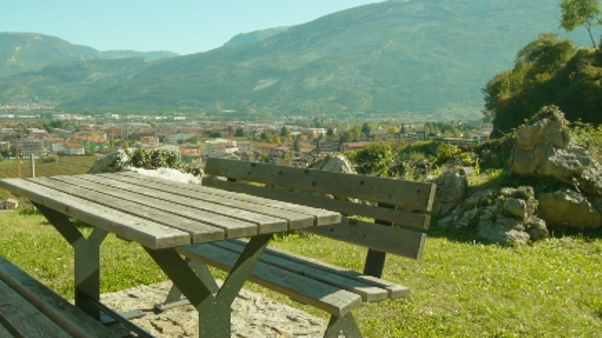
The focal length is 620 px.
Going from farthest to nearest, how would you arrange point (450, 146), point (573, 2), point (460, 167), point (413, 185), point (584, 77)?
point (573, 2) → point (584, 77) → point (450, 146) → point (460, 167) → point (413, 185)

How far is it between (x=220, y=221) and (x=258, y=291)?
2.61 metres

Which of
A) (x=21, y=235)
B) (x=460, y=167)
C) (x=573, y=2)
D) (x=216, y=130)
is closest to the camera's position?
(x=21, y=235)

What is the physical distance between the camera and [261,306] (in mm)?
4903

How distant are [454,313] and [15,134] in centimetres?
2193

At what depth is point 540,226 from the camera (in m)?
8.20

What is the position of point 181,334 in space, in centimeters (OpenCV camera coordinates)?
(-84, 116, 426)

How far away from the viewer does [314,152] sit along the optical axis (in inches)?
508

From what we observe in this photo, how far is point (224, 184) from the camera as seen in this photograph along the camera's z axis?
553cm

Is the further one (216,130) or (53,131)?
(53,131)

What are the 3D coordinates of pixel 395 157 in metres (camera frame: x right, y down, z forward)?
(1.75, -0.21, 12.10)

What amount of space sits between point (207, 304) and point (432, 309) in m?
2.60

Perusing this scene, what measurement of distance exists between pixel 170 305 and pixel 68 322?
2.12m

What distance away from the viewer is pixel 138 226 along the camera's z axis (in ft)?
8.77

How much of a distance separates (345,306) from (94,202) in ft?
5.09

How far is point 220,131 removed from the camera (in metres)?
17.9

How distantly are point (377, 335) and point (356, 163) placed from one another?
7.84 m

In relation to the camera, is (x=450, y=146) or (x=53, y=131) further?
(x=53, y=131)

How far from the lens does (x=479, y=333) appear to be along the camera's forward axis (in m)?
4.46

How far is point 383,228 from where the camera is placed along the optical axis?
3.91 metres

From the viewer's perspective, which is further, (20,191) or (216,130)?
(216,130)

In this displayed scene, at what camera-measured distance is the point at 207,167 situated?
5669 millimetres

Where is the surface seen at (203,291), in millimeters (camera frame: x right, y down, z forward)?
(-448, 556, 2770)
